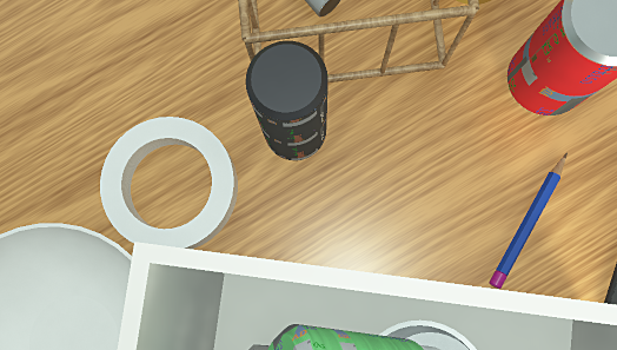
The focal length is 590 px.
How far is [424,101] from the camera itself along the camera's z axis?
0.509 metres

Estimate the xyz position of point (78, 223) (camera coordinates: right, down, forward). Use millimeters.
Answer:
(-200, 42, 497)

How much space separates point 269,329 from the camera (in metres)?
0.475

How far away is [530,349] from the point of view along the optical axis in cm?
46.8

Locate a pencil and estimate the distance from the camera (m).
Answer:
(526, 225), 0.479 m

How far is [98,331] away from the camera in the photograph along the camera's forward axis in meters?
0.476

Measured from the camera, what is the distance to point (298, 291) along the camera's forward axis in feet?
1.574

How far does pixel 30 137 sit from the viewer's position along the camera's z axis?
1.678 ft

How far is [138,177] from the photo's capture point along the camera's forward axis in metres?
0.503

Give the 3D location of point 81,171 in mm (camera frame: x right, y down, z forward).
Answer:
(-199, -3, 505)

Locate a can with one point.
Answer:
(588, 41)

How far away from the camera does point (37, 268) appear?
474mm
